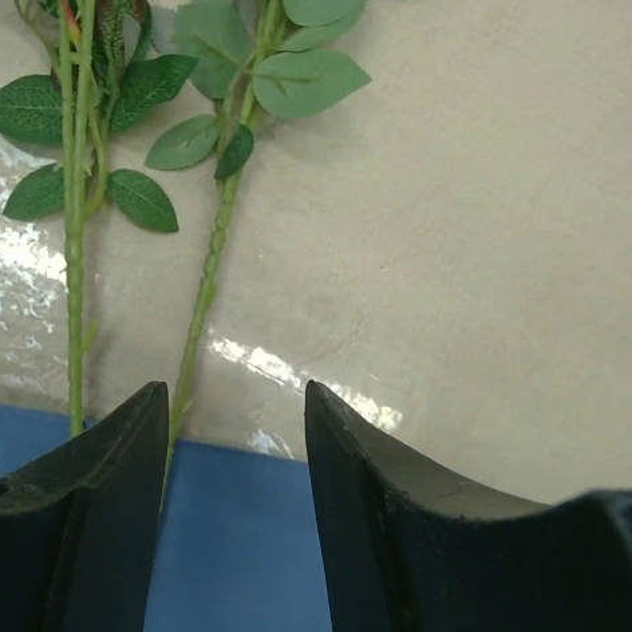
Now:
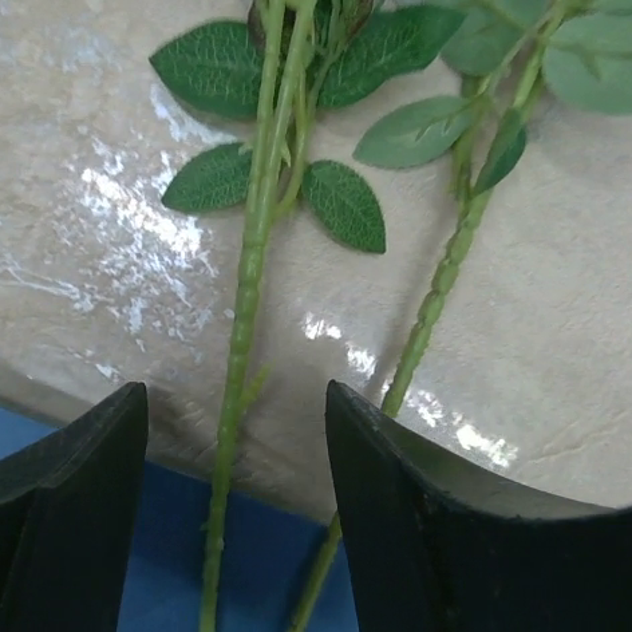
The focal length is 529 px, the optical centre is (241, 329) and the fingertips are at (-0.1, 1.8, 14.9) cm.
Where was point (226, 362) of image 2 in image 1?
[67, 325]
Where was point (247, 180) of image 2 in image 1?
[63, 189]
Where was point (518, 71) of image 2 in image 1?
[241, 94]
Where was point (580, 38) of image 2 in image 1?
[272, 70]
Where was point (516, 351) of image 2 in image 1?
[284, 288]
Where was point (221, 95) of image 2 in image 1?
[36, 130]
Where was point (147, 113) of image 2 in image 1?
out of view
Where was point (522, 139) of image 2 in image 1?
[251, 141]
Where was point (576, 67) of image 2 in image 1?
[272, 89]
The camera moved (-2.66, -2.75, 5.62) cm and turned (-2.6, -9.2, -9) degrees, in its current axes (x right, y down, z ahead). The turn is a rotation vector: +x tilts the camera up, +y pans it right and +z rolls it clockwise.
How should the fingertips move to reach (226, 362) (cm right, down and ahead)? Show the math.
In image 1: (67, 325)
Lens distortion: small
Without the rotation = (67, 325) rotated by (2.6, 9.2, 9) degrees = (161, 282)
Shift in y = 282 − 362 = -80 px
Pixels from centre = 282 − 329 = -47 px
Depth = (focal length × move down − pixels from centre × move ahead) ÷ shift = (529 × (-2.75) − (-47) × 5.62) ÷ (-80) = (-1454.75 − (-264.14)) ÷ (-80) = -1190.61 ÷ (-80) = 14.9 cm
Right of the camera = (x − centre x) × depth ÷ focal length = (226 − 241) × 14.9 ÷ 529 = -0.4 cm
Down from the camera = (y − centre y) × depth ÷ focal length = (362 − 329) × 14.9 ÷ 529 = 0.9 cm
From the fingertips = (right, down, depth) − fingertips = (-0.4, 0.9, 14.9) − (-0.1, 1.8, 14.9) = (-0.3, -0.9, 0.0) cm
Would the fingertips close on that exact spot? maybe
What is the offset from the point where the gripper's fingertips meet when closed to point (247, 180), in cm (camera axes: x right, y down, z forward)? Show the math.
In image 1: (63, 189)
Lens distortion: small
Without the rotation = (63, 189) rotated by (2.6, 9.2, 9) degrees = (176, 150)
Shift in x = 176 − 247 = -71 px
Pixels from centre = 176 − 241 = -65 px
Depth = (focal length × move right − pixels from centre × move ahead) ÷ shift = (529 × (-2.66) − (-65) × 5.62) ÷ (-71) = (-1407.14 − (-365.3)) ÷ (-71) = -1041.84 ÷ (-71) = 14.7 cm
Right of the camera = (x − centre x) × depth ÷ focal length = (247 − 241) × 14.7 ÷ 529 = 0.2 cm
Down from the camera = (y − centre y) × depth ÷ focal length = (180 − 329) × 14.7 ÷ 529 = -4.1 cm
From the fingertips = (right, down, depth) − fingertips = (0.2, -4.1, 14.7) − (-0.1, 1.8, 14.9) = (0.3, -5.9, -0.2) cm
Would the fingertips close on that exact spot? no
